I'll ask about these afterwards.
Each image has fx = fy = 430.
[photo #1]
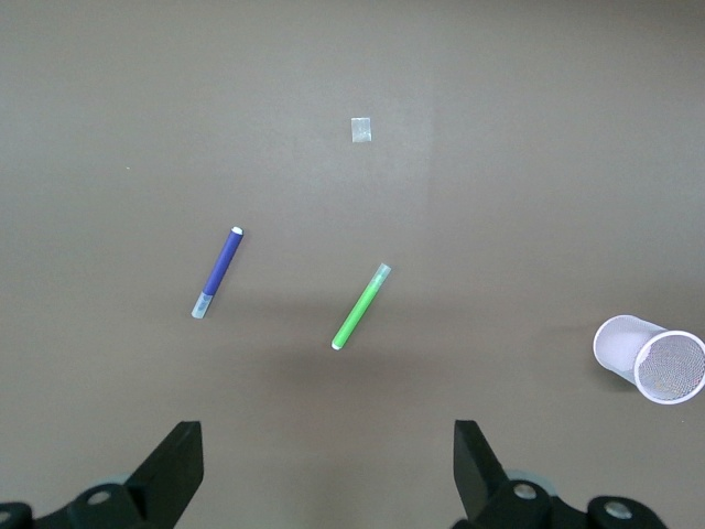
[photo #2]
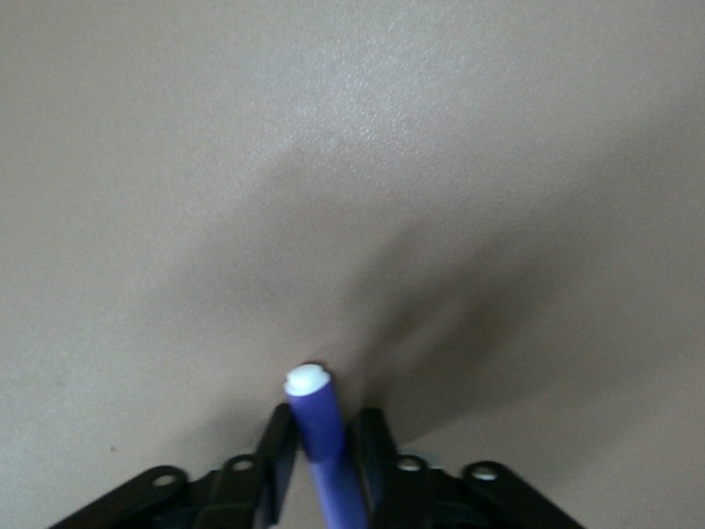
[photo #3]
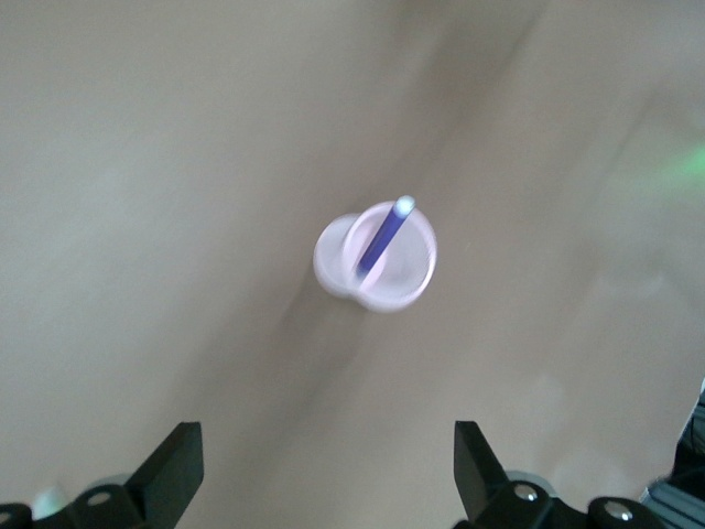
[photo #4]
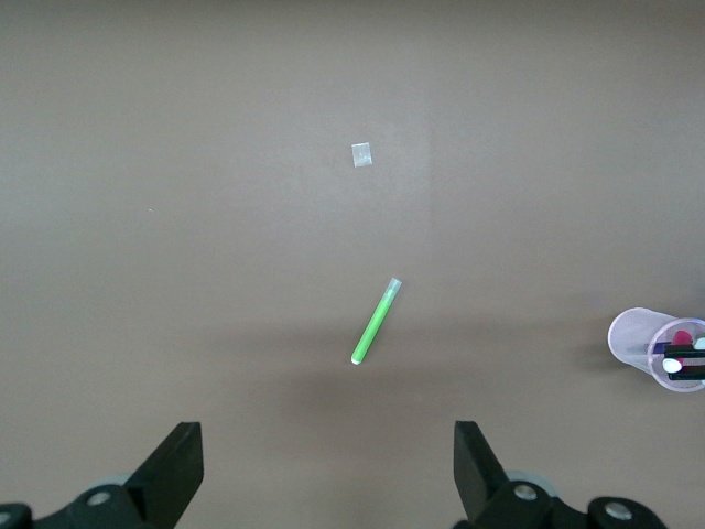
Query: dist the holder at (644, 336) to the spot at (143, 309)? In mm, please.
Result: 669
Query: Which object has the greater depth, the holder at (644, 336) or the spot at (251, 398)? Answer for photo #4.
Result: spot at (251, 398)
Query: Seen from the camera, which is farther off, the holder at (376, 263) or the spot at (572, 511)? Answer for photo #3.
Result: holder at (376, 263)
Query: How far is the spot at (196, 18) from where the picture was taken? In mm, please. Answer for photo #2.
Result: 130
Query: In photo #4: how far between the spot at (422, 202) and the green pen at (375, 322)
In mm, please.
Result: 178
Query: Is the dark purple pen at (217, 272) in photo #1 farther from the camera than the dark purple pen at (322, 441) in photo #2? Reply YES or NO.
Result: YES
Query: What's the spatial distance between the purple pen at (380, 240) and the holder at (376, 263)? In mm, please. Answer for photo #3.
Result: 30
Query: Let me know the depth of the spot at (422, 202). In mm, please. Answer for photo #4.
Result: 585
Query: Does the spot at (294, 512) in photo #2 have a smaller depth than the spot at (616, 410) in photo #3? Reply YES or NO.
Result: YES
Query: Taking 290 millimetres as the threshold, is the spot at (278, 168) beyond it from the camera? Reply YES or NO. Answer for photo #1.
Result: YES
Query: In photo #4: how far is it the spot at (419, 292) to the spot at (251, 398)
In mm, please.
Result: 285
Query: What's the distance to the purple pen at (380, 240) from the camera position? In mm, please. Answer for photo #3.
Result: 363
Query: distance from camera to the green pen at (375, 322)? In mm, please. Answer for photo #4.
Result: 594
